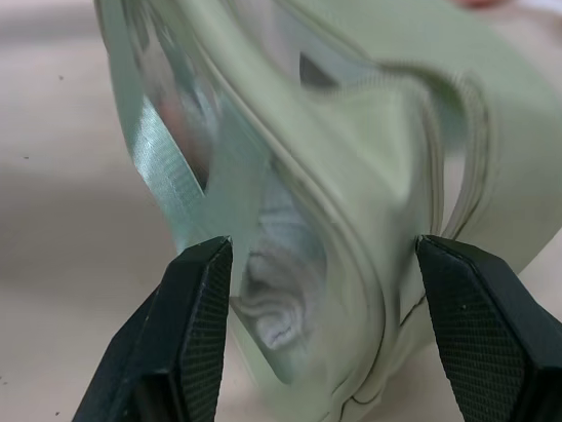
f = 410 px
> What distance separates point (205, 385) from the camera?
Close to 2.8 inches.
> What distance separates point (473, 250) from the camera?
Close to 3.2 inches.
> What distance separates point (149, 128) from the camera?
Close to 7.7 inches.
